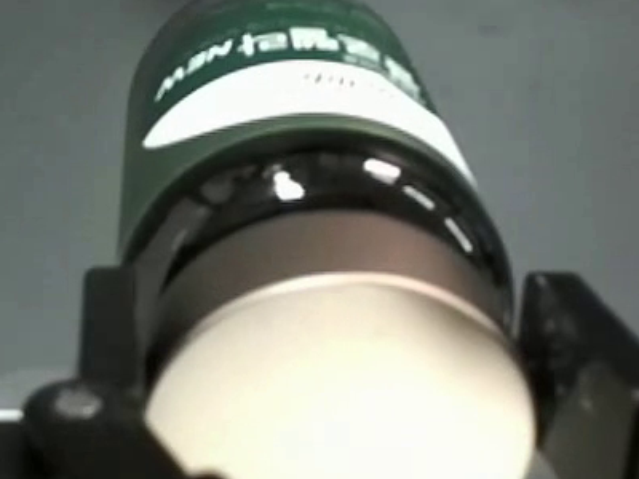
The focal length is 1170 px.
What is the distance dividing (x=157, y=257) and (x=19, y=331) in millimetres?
239

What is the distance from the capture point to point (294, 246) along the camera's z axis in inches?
6.24

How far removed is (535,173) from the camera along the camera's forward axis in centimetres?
39.7

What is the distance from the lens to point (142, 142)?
8.33 inches

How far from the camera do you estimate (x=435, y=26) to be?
0.376 m

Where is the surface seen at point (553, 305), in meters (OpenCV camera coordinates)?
(0.030, 0.009, 0.160)

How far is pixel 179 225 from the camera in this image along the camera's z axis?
0.577 ft

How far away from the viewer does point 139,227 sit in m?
0.185

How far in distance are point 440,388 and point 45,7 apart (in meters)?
0.243

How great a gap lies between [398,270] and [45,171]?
246mm

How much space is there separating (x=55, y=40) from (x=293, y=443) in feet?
0.774

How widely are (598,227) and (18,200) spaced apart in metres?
0.192

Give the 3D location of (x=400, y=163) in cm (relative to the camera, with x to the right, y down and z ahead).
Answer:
(1.2, -1.2, 18.3)

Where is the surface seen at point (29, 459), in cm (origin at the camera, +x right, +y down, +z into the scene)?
(-3.0, 2.3, 11.8)

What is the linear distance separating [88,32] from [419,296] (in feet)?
0.780

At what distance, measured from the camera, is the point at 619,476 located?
14.1 centimetres

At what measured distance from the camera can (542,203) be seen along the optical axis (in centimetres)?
40.2

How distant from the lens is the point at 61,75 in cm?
36.8
